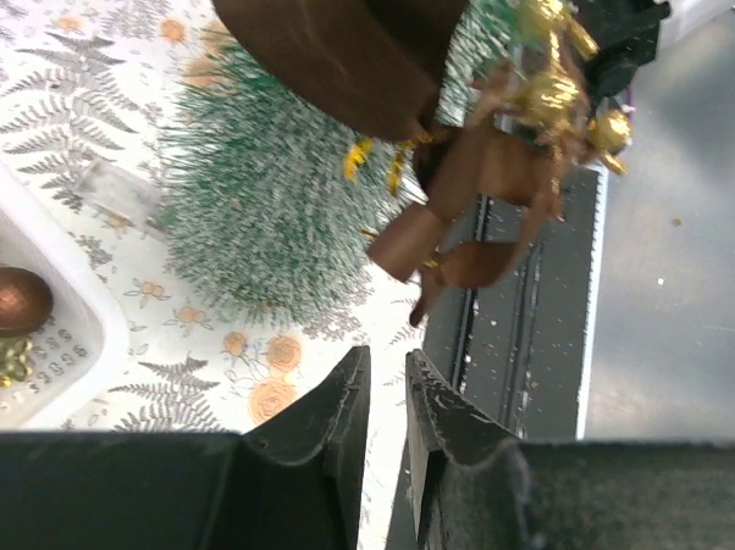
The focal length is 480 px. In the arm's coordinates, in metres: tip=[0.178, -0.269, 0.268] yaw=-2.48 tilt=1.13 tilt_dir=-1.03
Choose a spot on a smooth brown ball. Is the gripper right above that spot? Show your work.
Smooth brown ball: at (26, 293)
Where the gripper would land: (309, 393)
Error right in the image: about -0.195 m
Error up in the image: about 0.059 m
Image right, in the arm's axes = (cos(yaw), sin(yaw)) = (cos(-2.48), sin(-2.48)) = (-0.789, -0.614)
Image up, in the arm's axes = (-sin(yaw), cos(yaw)) = (0.614, -0.789)
Move = error right * image right + error up * image up = -0.195 * (-0.789, -0.614) + 0.059 * (0.614, -0.789) = (0.190, 0.073) m
Target = tip + move = (0.178, -0.269) + (0.190, 0.073) = (0.368, -0.196) m
Distance to move = sqrt(0.190^2 + 0.073^2) = 0.204 m
Lined up (within 0.02 m)? 0.204 >= 0.02, so no
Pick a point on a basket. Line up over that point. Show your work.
Basket: at (79, 350)
Where the gripper would land: (309, 393)
Error right in the image: about -0.172 m
Error up in the image: about 0.028 m
Image right, in the arm's axes = (cos(yaw), sin(yaw)) = (cos(-2.48), sin(-2.48)) = (-0.789, -0.614)
Image up, in the arm's axes = (-sin(yaw), cos(yaw)) = (0.614, -0.789)
Move = error right * image right + error up * image up = -0.172 * (-0.789, -0.614) + 0.028 * (0.614, -0.789) = (0.153, 0.084) m
Target = tip + move = (0.178, -0.269) + (0.153, 0.084) = (0.331, -0.185) m
Distance to move = sqrt(0.153^2 + 0.084^2) = 0.175 m
Already lined up (within 0.02 m)? 0.175 >= 0.02, so no
